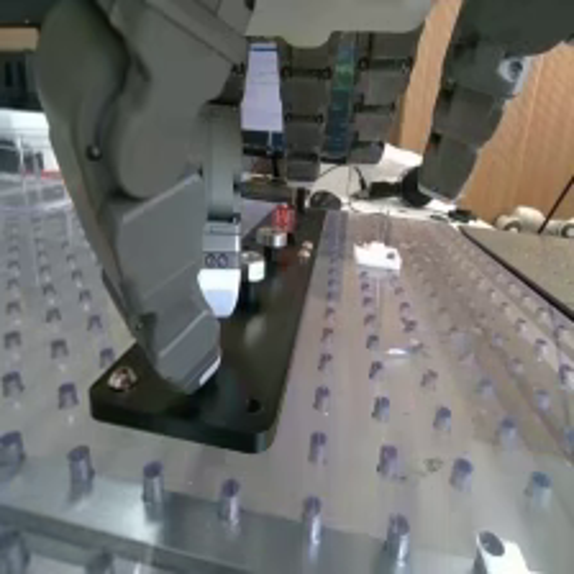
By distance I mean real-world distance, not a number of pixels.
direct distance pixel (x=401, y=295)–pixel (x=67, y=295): 21.2 cm
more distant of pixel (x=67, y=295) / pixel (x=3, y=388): Pixel (x=67, y=295)
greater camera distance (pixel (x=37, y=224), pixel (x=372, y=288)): Pixel (x=37, y=224)
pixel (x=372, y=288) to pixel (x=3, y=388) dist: 21.0 cm
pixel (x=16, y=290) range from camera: 20.6 cm
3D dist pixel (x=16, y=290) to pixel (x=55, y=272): 3.0 cm
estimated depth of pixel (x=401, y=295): 24.5 cm
